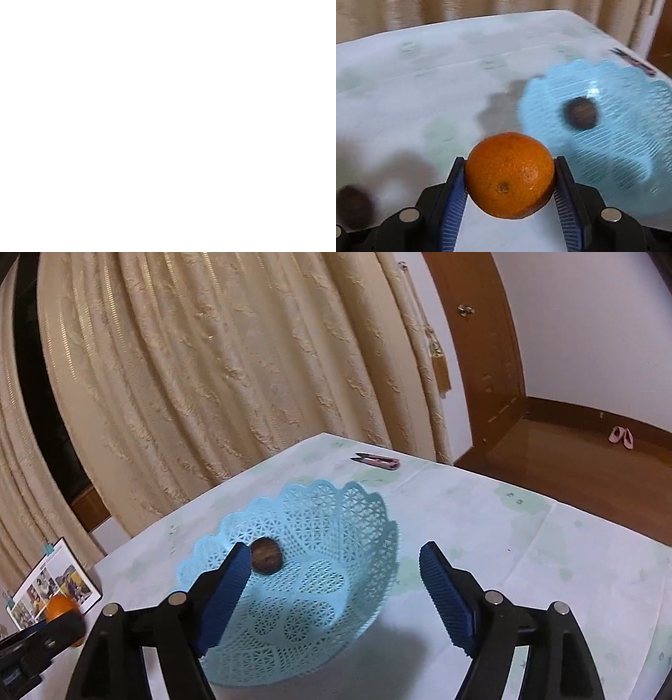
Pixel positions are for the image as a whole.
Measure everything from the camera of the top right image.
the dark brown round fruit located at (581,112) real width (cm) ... 4.1
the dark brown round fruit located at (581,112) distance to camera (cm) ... 29.7
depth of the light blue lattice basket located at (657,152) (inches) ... 11.0
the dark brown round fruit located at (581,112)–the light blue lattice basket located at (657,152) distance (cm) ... 10.8
